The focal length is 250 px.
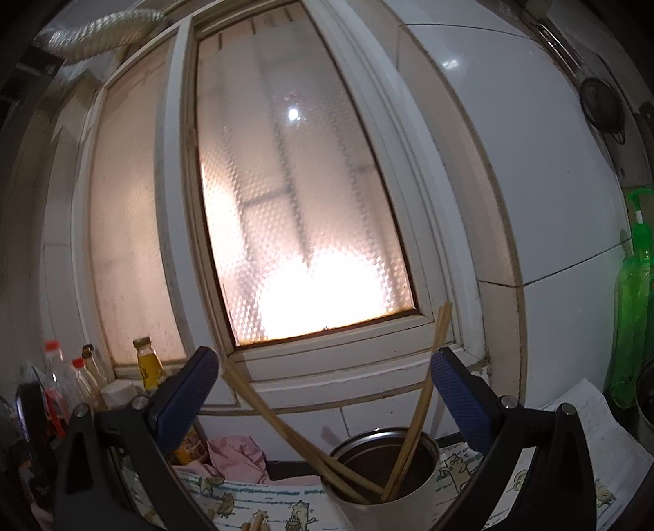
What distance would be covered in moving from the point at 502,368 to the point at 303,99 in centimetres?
53.5

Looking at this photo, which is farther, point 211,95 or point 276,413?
point 211,95

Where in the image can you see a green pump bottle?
(631, 319)

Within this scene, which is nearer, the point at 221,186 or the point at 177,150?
the point at 177,150

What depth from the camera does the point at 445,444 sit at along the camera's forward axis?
25.5cm

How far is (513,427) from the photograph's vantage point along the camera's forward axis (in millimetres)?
47

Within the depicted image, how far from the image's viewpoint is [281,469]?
11.43 inches

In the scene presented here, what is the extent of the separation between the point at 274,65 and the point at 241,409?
67.3cm

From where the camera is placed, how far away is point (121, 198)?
1.306ft

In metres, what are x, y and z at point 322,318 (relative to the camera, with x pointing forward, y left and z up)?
(0.401, 0.004, -0.069)

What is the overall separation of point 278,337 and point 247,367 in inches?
3.12

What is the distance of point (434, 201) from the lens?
11.39 inches

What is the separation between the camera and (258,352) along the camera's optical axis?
1.289ft

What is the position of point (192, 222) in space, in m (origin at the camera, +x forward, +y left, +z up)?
(0.350, 0.208, 0.083)

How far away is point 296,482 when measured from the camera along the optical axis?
24.7 cm

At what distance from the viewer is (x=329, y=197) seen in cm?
38.9

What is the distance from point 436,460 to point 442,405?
0.167 metres

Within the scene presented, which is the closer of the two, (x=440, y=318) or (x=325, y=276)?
(x=440, y=318)
